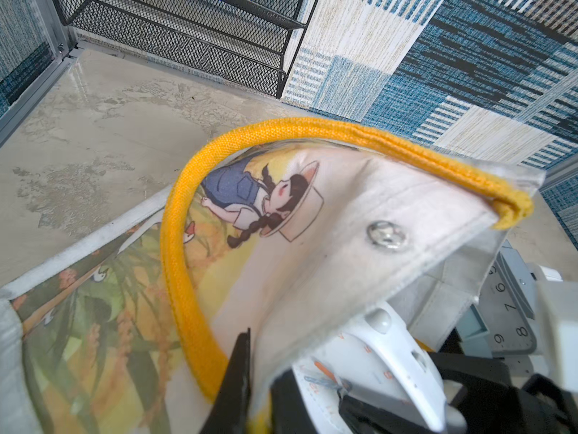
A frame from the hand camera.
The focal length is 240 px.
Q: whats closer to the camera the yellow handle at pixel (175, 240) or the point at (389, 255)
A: the point at (389, 255)
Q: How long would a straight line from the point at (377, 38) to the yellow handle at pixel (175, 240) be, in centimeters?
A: 51.2 cm
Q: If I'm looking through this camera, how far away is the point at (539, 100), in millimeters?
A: 577 mm
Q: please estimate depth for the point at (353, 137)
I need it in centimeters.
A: 14.2 cm
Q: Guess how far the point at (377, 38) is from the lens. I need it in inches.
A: 18.2 in
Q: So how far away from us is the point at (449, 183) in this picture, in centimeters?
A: 10.0 cm
